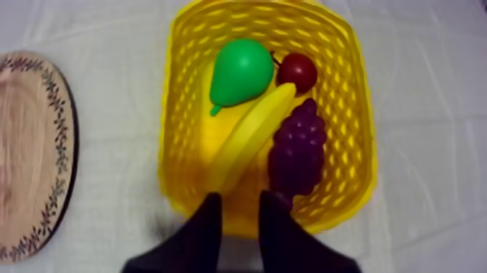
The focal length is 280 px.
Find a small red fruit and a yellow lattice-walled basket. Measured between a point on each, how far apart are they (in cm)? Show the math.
Small red fruit: pixel (298, 70), depth ~ 29.6 cm
Yellow lattice-walled basket: pixel (362, 109), depth ~ 24.2 cm
Difference across the image ~ 6.9 cm
Depth difference = 29.6 - 24.2 = 5.4 cm
Straight-line distance = sqrt(difference across the image**2 + depth difference**2) = sqrt(6.9**2 + 5.4**2) = 8.8 cm
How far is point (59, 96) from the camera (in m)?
0.291
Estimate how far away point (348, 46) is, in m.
0.261
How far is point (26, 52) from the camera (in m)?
0.299
